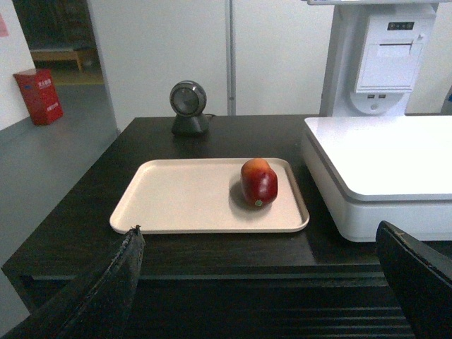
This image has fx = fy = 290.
Query: does the gripper need to shift left to line up with the mango at pixel column 260, row 181
Yes or no?
Result: No.
Query: how far till the fingertips are even with the mango at pixel column 260, row 181
Result: 299 mm.
